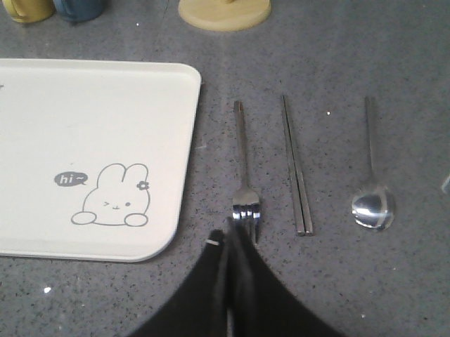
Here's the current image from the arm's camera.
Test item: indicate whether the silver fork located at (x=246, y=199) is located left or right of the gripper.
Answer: right
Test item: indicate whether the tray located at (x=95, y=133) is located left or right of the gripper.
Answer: left
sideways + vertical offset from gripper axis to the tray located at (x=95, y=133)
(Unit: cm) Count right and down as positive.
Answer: -14, 3
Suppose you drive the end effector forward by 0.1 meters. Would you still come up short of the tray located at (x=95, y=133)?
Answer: yes
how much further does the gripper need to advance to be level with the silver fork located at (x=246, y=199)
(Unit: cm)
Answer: 19
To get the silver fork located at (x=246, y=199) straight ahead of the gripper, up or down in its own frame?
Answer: down
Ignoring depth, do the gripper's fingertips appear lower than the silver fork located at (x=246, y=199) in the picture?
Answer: yes
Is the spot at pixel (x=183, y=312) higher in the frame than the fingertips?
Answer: no
